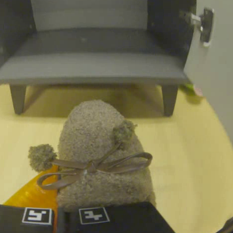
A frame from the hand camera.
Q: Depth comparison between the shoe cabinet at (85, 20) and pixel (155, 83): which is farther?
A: the shoe cabinet at (85, 20)
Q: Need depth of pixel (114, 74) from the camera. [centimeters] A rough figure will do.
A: ~24 centimeters
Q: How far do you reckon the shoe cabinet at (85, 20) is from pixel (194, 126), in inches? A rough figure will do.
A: ~17 inches
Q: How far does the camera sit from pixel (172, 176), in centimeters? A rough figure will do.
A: ~26 centimeters
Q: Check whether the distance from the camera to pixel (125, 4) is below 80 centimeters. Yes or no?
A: yes
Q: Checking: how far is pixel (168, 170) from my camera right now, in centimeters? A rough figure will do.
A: ~27 centimeters
